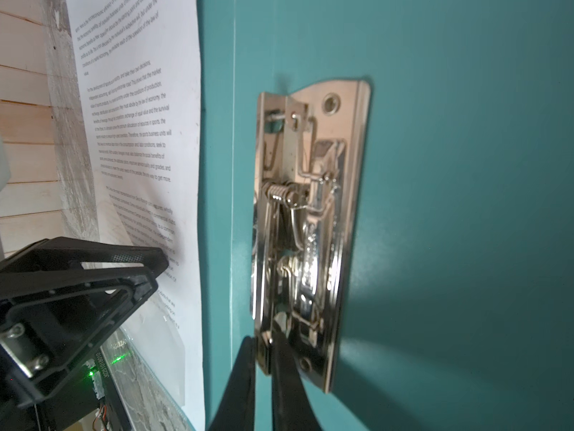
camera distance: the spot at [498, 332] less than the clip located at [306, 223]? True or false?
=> true
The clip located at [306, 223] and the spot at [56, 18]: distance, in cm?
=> About 38.7 centimeters.
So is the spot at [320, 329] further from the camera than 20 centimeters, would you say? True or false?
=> false
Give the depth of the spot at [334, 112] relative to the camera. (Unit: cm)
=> Depth: 7.3 centimeters.
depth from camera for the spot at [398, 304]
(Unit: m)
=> It's 0.074 meters away.
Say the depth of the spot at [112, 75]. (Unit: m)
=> Around 0.169 meters.
